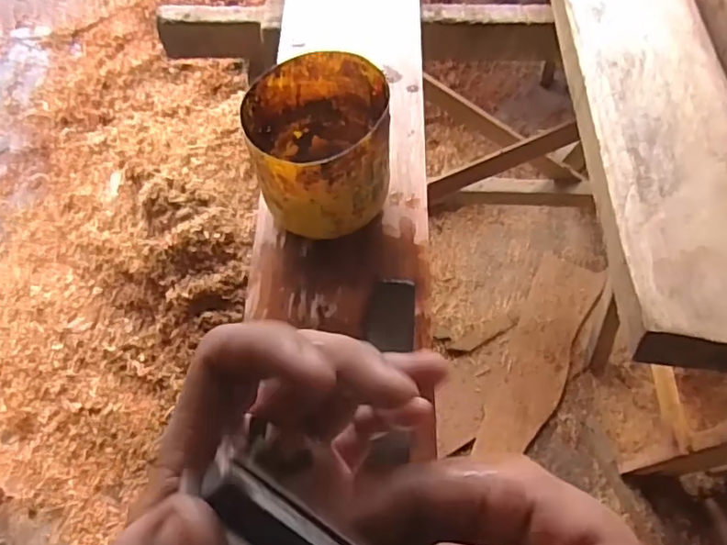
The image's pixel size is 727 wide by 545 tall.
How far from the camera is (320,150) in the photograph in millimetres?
789

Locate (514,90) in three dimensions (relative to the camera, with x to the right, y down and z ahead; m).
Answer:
(0.564, -0.685, 2.268)

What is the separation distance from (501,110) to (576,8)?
1.211m

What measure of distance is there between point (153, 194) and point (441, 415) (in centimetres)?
97.3

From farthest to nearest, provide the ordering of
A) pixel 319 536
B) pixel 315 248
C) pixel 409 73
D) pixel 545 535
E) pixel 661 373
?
pixel 661 373
pixel 409 73
pixel 315 248
pixel 545 535
pixel 319 536

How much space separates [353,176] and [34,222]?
156.7cm

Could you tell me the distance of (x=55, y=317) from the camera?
1.603 metres

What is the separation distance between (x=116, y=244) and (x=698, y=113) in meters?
1.410

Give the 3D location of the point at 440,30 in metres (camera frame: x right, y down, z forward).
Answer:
(0.141, -0.454, 1.128)

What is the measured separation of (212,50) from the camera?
1179mm

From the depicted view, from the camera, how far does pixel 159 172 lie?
159.9cm

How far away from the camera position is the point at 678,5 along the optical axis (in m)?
1.057

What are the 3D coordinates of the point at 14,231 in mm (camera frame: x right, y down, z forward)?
(-1111, -128, 1801)

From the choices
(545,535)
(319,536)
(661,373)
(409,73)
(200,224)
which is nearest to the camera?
(319,536)

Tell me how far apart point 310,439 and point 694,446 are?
4.345ft

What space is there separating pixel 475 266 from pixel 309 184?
4.149ft

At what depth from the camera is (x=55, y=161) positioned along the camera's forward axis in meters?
1.948

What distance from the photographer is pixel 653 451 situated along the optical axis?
4.708 ft

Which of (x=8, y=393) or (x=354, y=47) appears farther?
(x=8, y=393)

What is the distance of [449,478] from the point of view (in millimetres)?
219

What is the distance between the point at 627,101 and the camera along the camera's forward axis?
90.9 cm

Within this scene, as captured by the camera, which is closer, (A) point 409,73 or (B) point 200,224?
(A) point 409,73

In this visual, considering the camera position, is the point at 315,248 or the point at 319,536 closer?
the point at 319,536
